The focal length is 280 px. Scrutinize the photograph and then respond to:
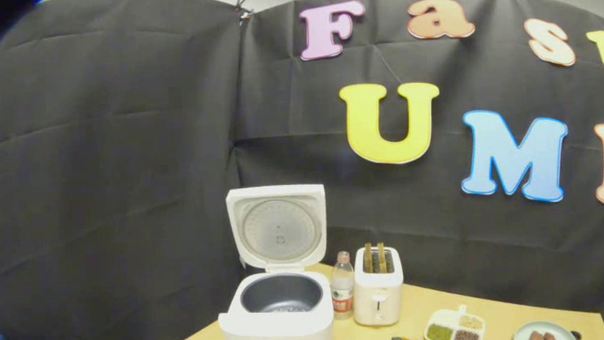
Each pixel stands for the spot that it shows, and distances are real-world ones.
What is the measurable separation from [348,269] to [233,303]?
0.341 m

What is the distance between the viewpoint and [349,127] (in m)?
1.025

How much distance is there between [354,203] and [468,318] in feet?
2.118

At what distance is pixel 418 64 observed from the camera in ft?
2.808

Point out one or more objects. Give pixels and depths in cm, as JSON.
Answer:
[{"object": "white rice cooker", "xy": [280, 331], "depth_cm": 43.9}, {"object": "small bottle", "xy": [342, 295], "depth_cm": 69.2}, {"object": "white toaster", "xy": [377, 297], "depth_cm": 62.5}]

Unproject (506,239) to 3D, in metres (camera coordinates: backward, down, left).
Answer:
(-0.702, 0.233, -0.696)

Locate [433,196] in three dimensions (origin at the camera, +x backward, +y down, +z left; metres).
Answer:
(-0.868, 0.092, -0.459)

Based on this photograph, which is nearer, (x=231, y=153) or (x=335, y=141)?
(x=335, y=141)

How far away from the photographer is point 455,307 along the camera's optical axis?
670 millimetres

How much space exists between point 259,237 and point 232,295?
72.6 centimetres

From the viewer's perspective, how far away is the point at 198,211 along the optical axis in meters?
1.132

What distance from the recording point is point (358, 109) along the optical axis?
1001mm

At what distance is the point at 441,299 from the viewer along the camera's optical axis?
2.400 ft

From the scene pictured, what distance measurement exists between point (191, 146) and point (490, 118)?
115.1cm

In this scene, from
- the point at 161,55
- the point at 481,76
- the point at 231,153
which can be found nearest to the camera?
the point at 481,76

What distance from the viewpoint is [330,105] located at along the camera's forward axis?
1.078 meters

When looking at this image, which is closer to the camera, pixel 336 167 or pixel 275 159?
pixel 336 167

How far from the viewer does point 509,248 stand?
2.273ft
